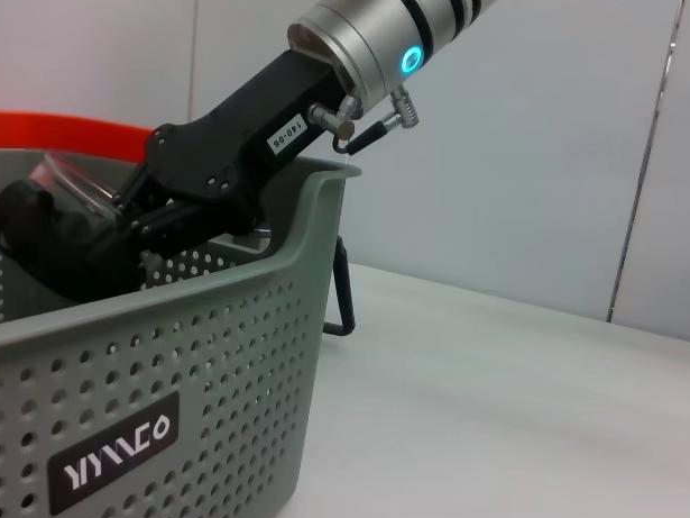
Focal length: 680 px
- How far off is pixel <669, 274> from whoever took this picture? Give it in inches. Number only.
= 32.1
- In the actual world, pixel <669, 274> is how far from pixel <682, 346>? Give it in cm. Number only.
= 8.9
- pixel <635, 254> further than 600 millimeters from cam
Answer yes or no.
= yes
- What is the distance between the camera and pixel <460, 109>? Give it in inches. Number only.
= 35.0
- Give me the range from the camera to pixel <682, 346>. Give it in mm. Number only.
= 776
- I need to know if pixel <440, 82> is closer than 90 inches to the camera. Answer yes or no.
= yes
